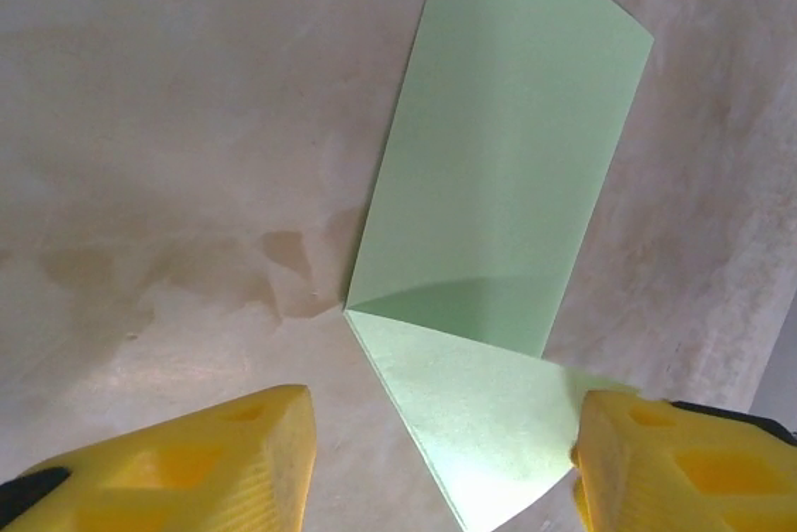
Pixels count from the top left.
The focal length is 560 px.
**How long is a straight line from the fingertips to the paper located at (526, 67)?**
9.6 cm

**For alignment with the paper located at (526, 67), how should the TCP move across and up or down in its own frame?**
right by 2.1 cm / up by 4.1 cm

